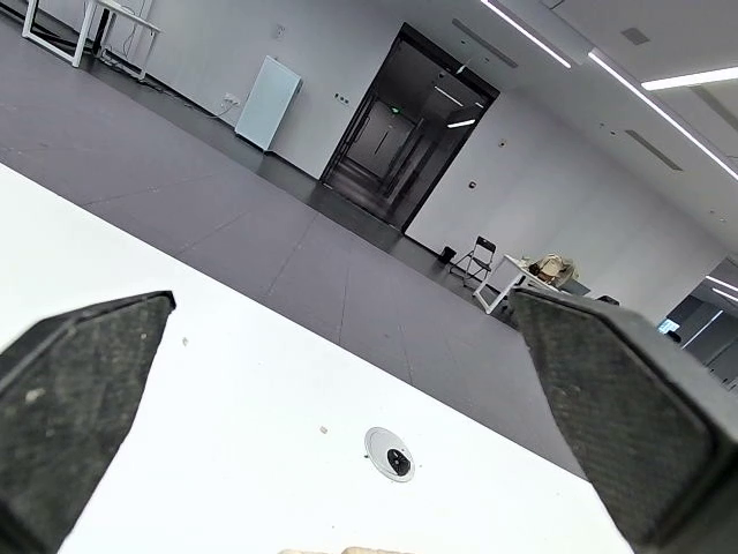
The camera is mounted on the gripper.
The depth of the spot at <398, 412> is 0.424 metres.
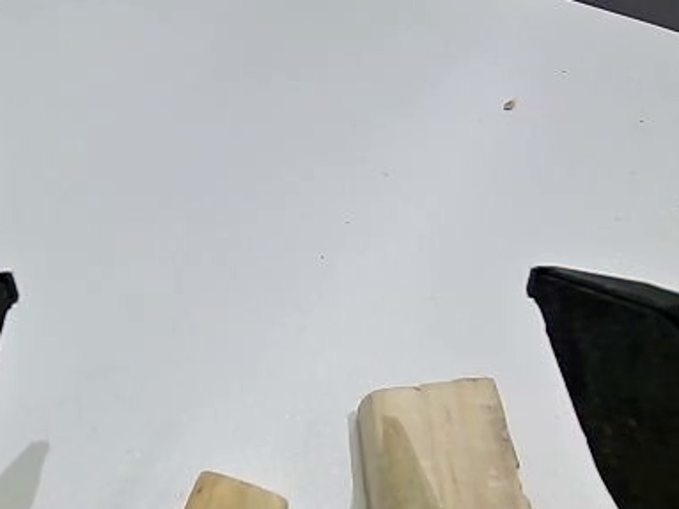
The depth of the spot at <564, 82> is 0.309 metres.
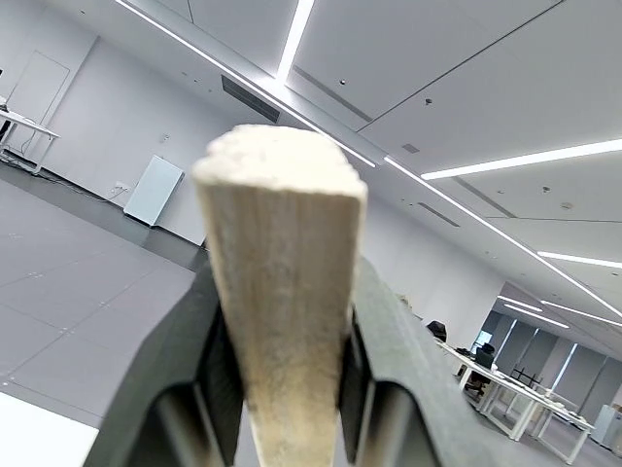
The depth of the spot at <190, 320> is 0.062 metres.
